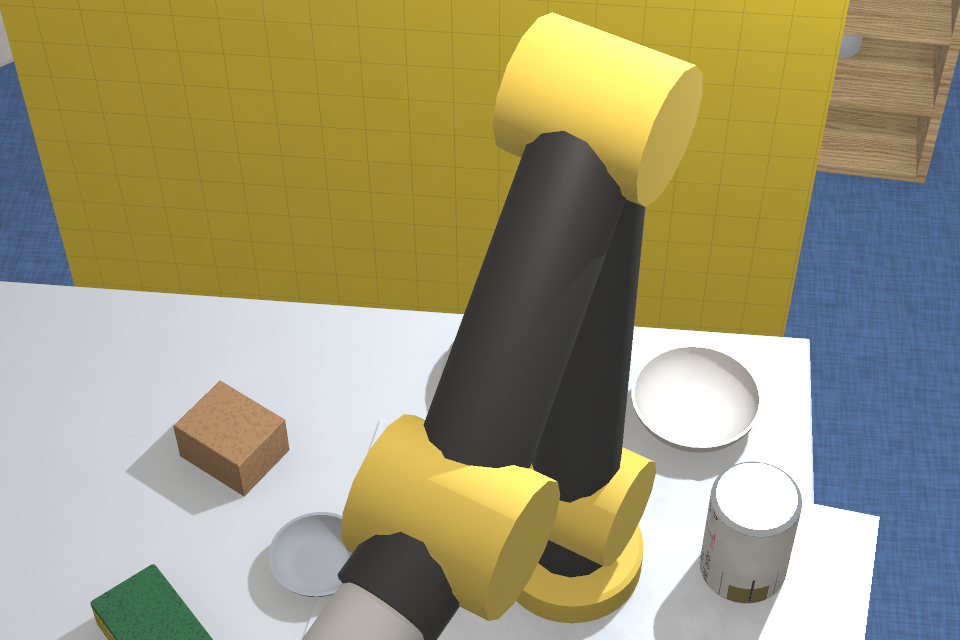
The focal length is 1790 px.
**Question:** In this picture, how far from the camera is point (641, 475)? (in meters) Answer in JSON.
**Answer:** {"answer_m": 1.42}

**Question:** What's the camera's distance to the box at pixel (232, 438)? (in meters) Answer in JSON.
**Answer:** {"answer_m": 1.58}

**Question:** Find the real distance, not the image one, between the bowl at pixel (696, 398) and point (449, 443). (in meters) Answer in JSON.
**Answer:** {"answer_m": 0.62}

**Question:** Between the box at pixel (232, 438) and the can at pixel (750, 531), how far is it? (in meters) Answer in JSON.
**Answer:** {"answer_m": 0.46}

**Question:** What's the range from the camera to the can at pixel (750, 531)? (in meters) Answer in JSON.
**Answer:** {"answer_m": 1.43}

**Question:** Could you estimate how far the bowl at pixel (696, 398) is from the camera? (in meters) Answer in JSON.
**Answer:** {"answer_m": 1.66}

